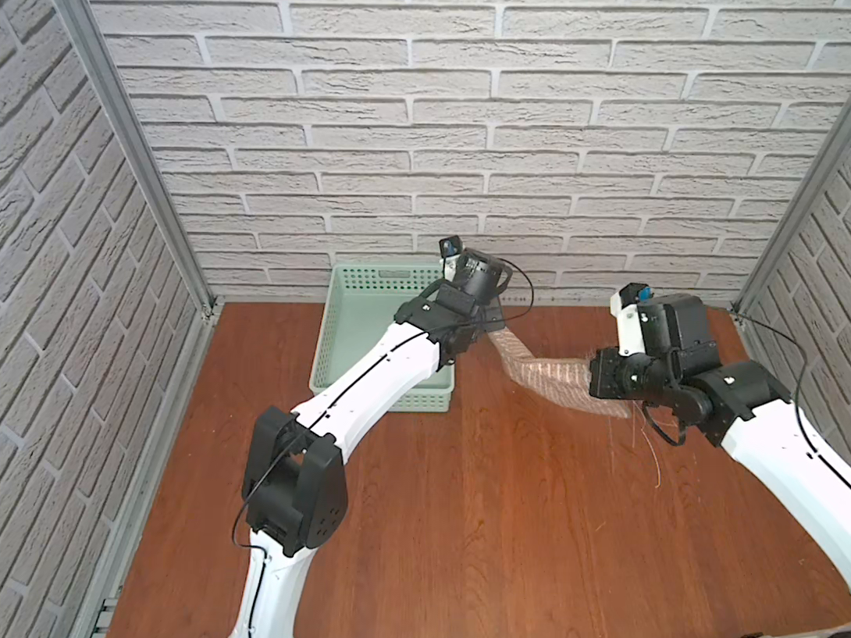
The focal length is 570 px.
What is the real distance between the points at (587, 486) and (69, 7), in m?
1.062
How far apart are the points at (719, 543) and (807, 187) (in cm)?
65.1
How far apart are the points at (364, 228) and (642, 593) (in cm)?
81.6
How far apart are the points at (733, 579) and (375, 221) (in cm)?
87.8
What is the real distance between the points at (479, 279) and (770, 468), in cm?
37.3
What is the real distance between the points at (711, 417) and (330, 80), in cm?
75.6
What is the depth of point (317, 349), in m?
1.044
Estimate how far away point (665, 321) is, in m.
0.600
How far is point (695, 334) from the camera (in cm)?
58.9
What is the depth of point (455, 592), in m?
0.852
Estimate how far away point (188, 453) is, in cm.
100.1
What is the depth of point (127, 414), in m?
0.979
